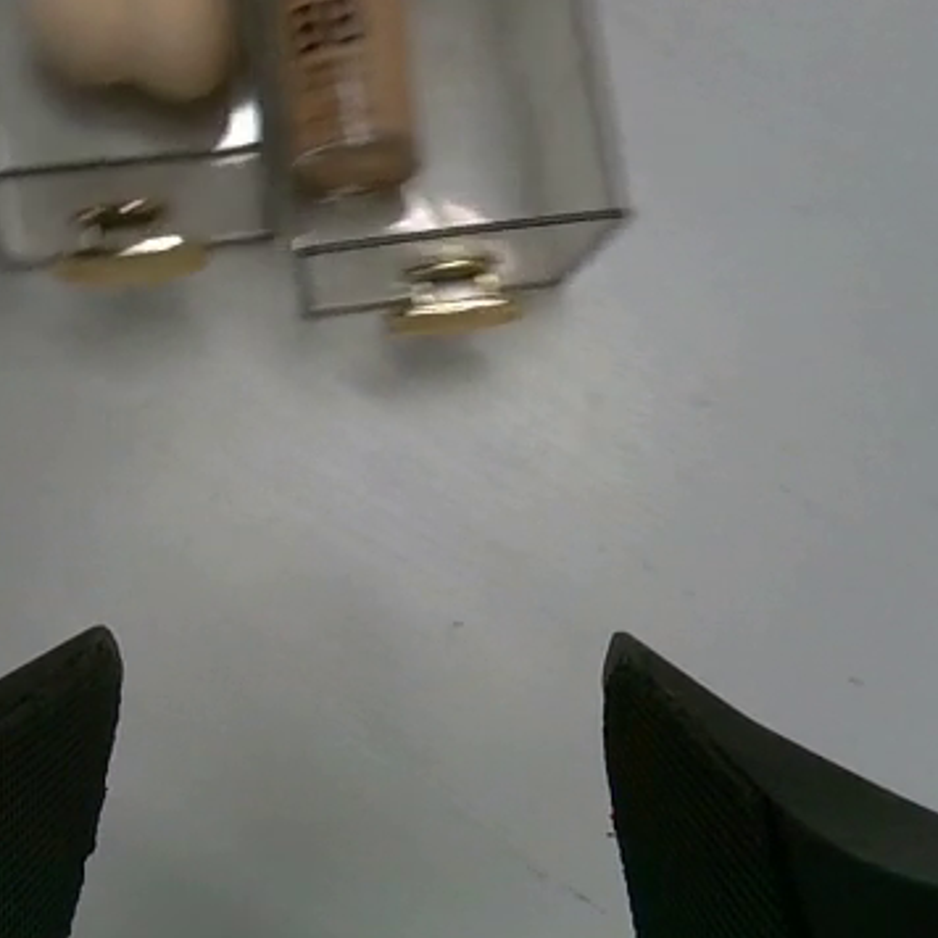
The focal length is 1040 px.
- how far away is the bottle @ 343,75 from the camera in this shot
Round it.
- 10 inches
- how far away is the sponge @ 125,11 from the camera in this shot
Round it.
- 11 inches
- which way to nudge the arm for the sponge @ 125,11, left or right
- left
